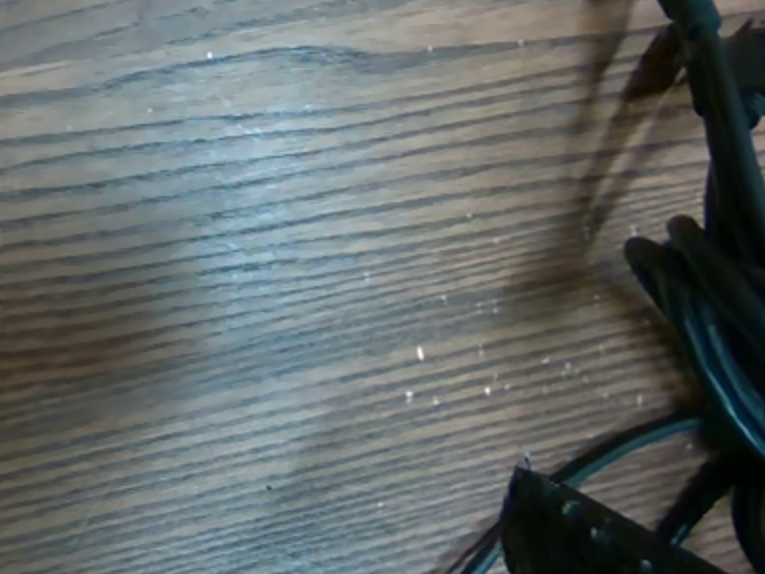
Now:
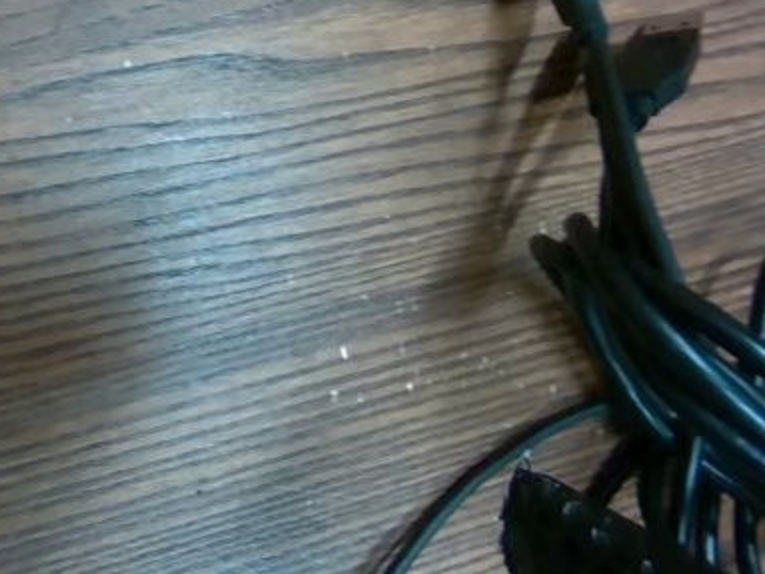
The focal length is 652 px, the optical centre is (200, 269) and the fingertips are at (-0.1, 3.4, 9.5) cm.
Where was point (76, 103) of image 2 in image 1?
[158, 94]
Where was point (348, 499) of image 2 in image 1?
[420, 502]
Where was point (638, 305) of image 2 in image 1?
[757, 312]
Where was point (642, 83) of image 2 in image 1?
[754, 78]
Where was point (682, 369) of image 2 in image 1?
out of view
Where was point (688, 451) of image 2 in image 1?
out of view
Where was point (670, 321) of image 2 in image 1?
out of view
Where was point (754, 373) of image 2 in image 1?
out of view
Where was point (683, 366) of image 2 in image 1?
out of view
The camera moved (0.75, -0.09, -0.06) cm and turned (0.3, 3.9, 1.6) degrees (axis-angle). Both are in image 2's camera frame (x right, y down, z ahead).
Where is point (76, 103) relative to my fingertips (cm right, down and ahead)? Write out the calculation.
In image 1: (158, 94)
Lens distortion: small
Corrected for the turn = (158, 94) rotated by (-0.3, -3.9, -1.6) degrees = (108, 98)
Parallax in x = 108 − 76 = 32 px
Pixels from centre = 108 − 200 = -92 px
Depth = (focal length × move right − pixels from centre × move ahead) ÷ parallax = (652 × 0.75 − (-92) × (-0.06)) ÷ 32 = (489 − 5.52) ÷ 32 = 483.48 ÷ 32 = 15.1 cm
Right of the camera = (x − centre x) × depth ÷ focal length = (76 − 200) × 15.1 ÷ 652 = -2.9 cm
Down from the camera = (y − centre y) × depth ÷ focal length = (103 − 269) × 15.1 ÷ 652 = -3.8 cm
From the fingertips = (right, down, depth) − fingertips = (-2.9, -3.8, 15.1) − (-0.1, 3.4, 9.5) = (-2.8, -7.2, 5.6) cm
Between the fingers? no
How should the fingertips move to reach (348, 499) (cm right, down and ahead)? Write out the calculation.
In image 1: (420, 502)
Lens distortion: small
Corrected for the turn = (420, 502) rotated by (-0.3, -3.9, -1.6) degrees = (378, 496)
Parallax in x = 378 − 348 = 30 px
Pixels from centre = 378 − 200 = 178 px
Depth = (focal length × move right − pixels from centre × move ahead) ÷ parallax = (652 × 0.75 − 178 × (-0.06)) ÷ 30 = (489 − (-10.68)) ÷ 30 = 499.68 ÷ 30 = 16.7 cm
Right of the camera = (x − centre x) × depth ÷ focal length = (348 − 200) × 16.7 ÷ 652 = 3.8 cm
Down from the camera = (y − centre y) × depth ÷ focal length = (499 − 269) × 16.7 ÷ 652 = 5.9 cm
From the fingertips = (right, down, depth) − fingertips = (3.8, 5.9, 16.7) − (-0.1, 3.4, 9.5) = (3.9, 2.5, 7.2) cm
Between the fingers? no
